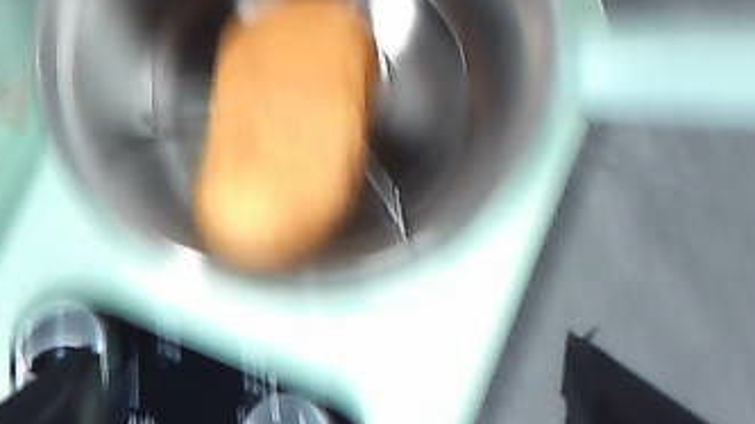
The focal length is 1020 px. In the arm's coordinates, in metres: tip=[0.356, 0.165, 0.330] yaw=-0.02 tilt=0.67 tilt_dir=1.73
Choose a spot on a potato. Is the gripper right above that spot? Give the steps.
Potato: at (284, 125)
Spot straight below the gripper: (418, 413)
Gap right in the image ≈ -0.035 m
Gap up in the image ≈ 0.077 m
Image right, in the arm's axes = (cos(yaw), sin(yaw)) = (cos(-0.02), sin(-0.02)) = (1.000, -0.020)
Image up, in the arm's axes = (-sin(yaw), cos(yaw)) = (0.020, 1.000)
Move = gap right × image right + gap up × image up = -0.035 × (1.000, -0.020) + 0.077 × (0.020, 1.000) = (-0.033, 0.078) m
Target = tip + move = (0.356, 0.165) + (-0.033, 0.078) = (0.323, 0.243) m
Distance to move = √((-0.033)² + 0.078²) = 0.085 m
Lined up (within 0.02 m)? 0.085 ≥ 0.02, so no
